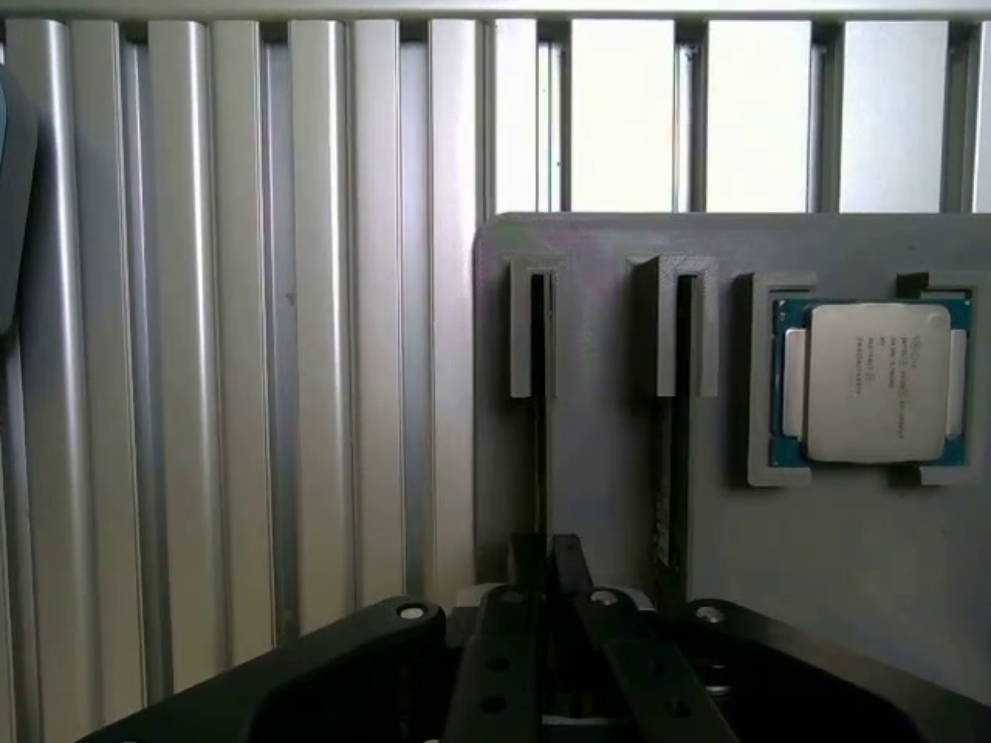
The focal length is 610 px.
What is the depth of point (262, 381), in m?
0.181
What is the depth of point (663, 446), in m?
0.170
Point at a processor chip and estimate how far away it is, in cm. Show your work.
Location: (878, 367)
Edges: (877, 304), (877, 462)
Span in pixels = 462 - 304 = 158 px
True span ≈ 4.2 cm
Depth = focal length * true span / span in pixels = 610 * 4.2 / 158 = 16.2 cm
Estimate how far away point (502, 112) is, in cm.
17.7
